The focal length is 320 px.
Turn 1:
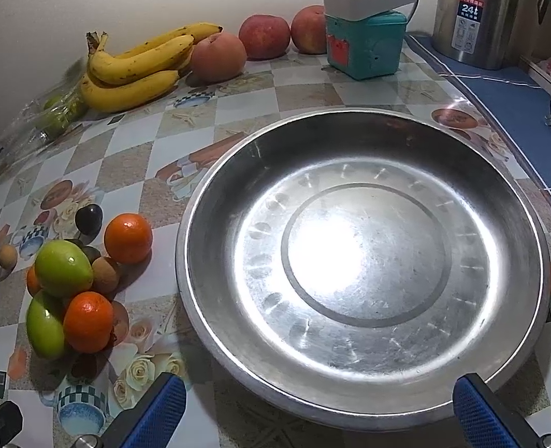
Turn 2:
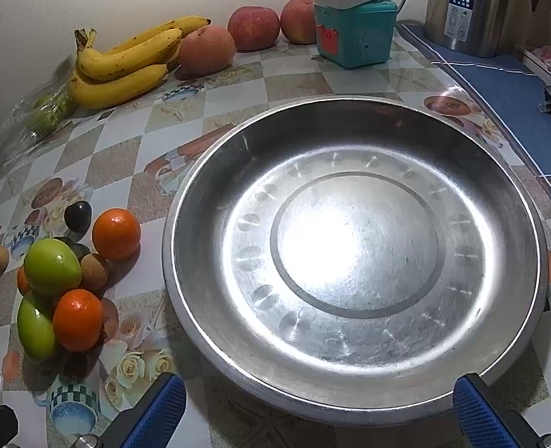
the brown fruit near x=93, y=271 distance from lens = 19.7 centimeters.
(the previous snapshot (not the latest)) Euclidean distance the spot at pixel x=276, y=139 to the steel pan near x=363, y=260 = 11.7 centimeters.
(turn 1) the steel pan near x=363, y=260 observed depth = 19.9 centimeters.
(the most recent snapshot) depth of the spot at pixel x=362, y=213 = 21.2 centimeters.
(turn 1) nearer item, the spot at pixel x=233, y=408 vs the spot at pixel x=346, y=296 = The spot at pixel x=233, y=408.
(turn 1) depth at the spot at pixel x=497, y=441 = 5.4 centimeters.
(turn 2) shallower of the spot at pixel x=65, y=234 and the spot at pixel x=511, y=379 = The spot at pixel x=511, y=379.
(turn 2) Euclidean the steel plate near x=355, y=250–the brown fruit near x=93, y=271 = 18.0 centimeters.
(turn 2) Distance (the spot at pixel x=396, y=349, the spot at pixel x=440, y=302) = 4.1 centimeters.
